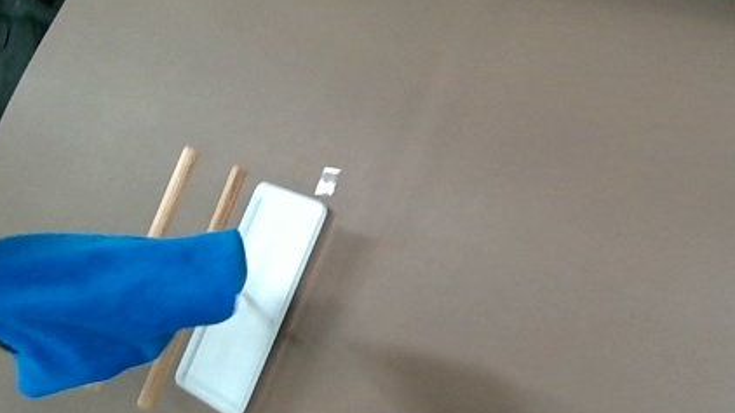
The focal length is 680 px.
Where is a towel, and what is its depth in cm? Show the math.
Position in the image: (86, 307)
Opposite edges: (86, 235), (88, 383)
Size in the image = √((88 - 86)² + (383 - 235)²) = 148 px
Actual size ≈ 9.8 cm
Depth = focal length × actual size / size in the image = 680 × 9.8 / 148 = 45.0 cm
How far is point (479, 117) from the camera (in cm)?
66.5
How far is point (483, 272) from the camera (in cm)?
61.7
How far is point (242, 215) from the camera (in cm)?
77.3
